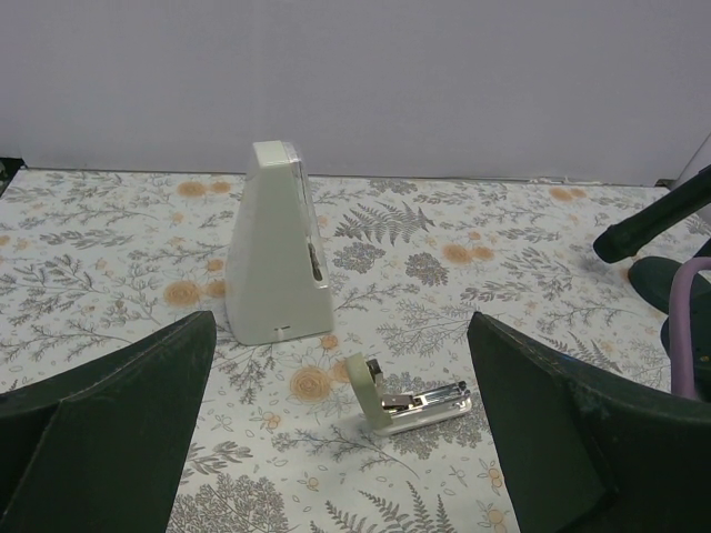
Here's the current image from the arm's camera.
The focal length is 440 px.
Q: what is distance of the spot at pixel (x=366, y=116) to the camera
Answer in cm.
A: 66.7 centimetres
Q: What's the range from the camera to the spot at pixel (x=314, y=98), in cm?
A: 63.5 centimetres
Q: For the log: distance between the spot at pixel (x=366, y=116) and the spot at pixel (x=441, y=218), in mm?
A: 195 millimetres
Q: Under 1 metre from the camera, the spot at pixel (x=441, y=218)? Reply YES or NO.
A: YES
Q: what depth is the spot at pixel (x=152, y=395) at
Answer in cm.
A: 10.2 centimetres
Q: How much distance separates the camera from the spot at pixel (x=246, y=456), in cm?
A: 37.1 centimetres
